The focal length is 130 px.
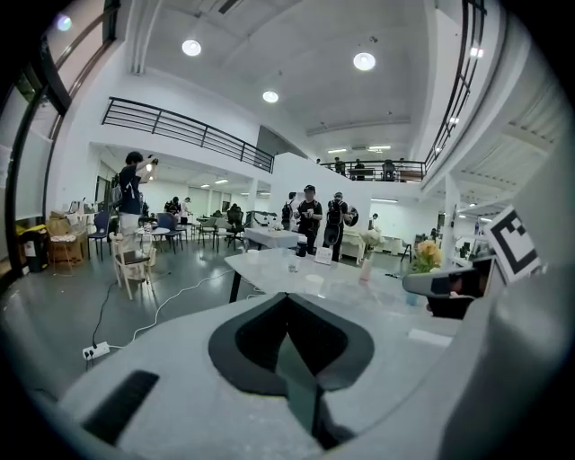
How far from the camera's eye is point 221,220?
3237 mm

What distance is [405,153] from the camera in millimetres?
4246

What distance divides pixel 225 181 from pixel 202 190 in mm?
1050

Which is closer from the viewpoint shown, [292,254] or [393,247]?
[292,254]

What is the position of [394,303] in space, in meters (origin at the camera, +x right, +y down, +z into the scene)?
(0.467, 0.334, 0.452)

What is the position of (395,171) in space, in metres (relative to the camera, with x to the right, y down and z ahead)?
(4.110, -2.104, 4.134)

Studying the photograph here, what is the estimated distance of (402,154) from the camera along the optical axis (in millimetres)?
4374

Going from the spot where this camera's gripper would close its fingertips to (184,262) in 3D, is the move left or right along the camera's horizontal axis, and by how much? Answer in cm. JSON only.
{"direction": "left", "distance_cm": 189.2}

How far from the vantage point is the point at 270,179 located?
541.8 cm

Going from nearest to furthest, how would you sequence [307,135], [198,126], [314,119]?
[198,126] → [314,119] → [307,135]

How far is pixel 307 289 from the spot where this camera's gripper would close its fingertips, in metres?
0.472

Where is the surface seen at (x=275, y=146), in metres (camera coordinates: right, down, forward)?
(-0.534, -3.604, 5.613)

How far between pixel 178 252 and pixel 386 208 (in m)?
6.617

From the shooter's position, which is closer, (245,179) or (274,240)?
(274,240)

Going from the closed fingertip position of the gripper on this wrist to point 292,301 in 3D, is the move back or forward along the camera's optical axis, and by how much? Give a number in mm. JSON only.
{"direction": "back", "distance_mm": 20}

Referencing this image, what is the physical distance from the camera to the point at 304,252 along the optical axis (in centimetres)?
106.2

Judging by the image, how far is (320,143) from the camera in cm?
690.2

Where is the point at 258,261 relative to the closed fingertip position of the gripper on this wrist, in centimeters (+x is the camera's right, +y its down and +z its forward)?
(-18.9, 16.9, 71.6)

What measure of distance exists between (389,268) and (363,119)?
617.4cm

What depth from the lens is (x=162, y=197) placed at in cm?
385.9

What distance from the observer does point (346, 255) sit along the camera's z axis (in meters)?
3.712

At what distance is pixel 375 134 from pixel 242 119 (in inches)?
230.42

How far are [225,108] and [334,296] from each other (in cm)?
587.2

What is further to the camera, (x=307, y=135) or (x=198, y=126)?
(x=307, y=135)

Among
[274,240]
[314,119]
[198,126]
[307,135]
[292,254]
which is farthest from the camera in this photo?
[307,135]

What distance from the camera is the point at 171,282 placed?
144.3 centimetres

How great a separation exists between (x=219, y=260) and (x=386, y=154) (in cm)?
748.9
